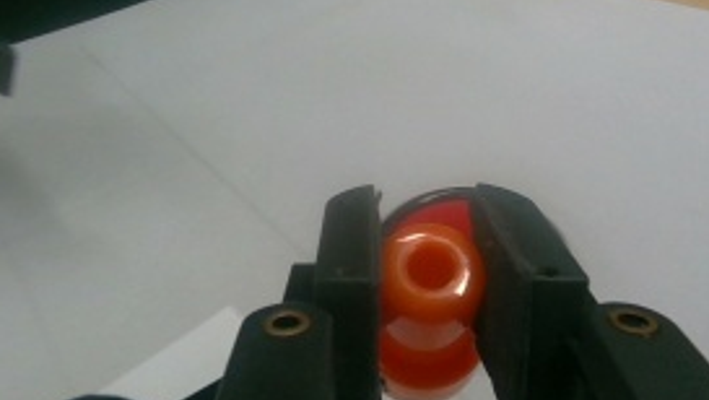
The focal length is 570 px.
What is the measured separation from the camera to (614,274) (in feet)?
0.633

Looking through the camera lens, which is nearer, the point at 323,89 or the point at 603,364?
the point at 603,364

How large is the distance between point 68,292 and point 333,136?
13.6cm

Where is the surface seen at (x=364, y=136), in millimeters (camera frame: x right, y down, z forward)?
(5, -31, 280)

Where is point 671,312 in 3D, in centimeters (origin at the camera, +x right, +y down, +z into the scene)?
(10.2, 3.7, 17.8)

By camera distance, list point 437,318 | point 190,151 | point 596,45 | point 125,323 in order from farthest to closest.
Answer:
1. point 596,45
2. point 190,151
3. point 125,323
4. point 437,318

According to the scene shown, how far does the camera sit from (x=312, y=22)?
39.7 cm

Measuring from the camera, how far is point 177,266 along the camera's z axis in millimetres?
228

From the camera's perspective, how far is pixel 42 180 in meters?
0.288

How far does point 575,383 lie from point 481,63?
27.2cm

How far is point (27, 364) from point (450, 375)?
0.554ft

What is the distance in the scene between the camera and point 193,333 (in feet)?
0.656

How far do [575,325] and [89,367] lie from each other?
0.574 feet

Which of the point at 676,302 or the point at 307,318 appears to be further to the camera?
the point at 676,302

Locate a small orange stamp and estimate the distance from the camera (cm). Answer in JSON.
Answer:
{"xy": [429, 281], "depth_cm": 9.1}

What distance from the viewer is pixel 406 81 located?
0.317 metres

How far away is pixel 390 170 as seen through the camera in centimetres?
25.6

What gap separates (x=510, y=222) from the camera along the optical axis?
0.289 feet
